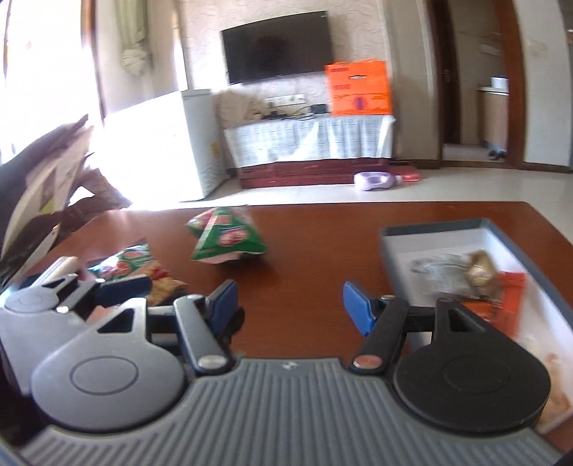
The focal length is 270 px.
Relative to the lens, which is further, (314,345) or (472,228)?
(472,228)

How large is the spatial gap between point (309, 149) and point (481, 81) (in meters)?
2.881

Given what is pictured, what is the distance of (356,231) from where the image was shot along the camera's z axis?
421 millimetres

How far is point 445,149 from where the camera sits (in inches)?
104.08

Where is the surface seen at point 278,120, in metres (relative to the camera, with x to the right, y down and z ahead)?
(-0.085, -0.726, 1.855)

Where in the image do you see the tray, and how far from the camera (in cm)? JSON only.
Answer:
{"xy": [444, 224], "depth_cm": 32.7}

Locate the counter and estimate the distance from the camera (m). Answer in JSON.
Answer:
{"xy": [315, 251], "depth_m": 0.387}

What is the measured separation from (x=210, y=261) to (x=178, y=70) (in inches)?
103.35

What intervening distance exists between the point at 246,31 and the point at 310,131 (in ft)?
3.692

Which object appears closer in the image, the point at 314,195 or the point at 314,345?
the point at 314,345

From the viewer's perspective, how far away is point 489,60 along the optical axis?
7.741ft

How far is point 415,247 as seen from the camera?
337mm

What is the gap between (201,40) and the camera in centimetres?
204.0

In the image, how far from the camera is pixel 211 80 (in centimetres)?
221.6

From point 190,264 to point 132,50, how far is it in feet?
9.147

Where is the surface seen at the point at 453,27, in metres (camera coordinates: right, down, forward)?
(2.150, -2.552, 2.321)

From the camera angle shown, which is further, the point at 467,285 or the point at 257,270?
the point at 257,270

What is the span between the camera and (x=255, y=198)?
1944 mm

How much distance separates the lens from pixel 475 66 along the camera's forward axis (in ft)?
8.142
